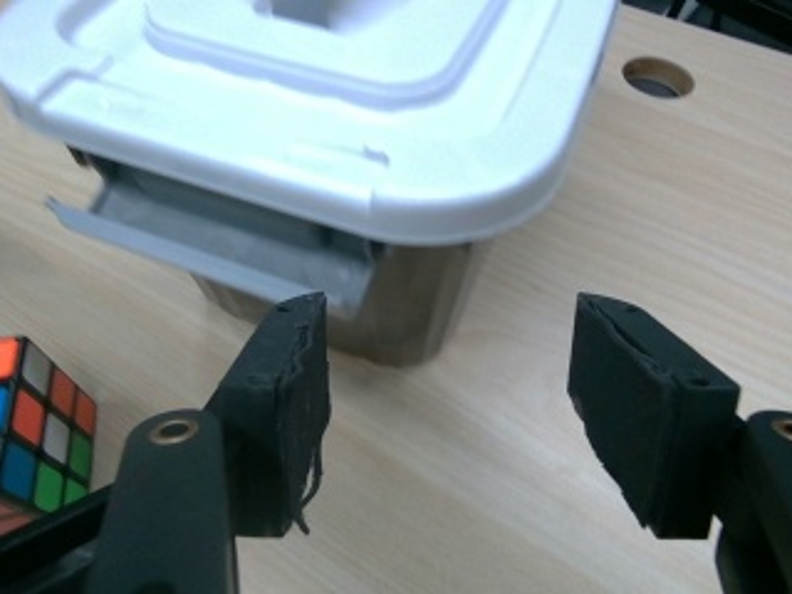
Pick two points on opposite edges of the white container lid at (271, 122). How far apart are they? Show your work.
True span: about 14.4 cm
Edge pixels: (25, 122), (577, 122)
Span in the image = 577 - 25 = 552 px
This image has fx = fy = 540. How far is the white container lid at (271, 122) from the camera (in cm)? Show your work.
Distance = focal length * true span / span in the image = 540 * 14.4 / 552 = 14.1 cm
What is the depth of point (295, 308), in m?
0.095
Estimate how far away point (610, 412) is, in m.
0.085
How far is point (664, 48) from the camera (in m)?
0.397
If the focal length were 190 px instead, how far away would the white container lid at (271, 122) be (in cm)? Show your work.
Distance = focal length * true span / span in the image = 190 * 14.4 / 552 = 5.0 cm
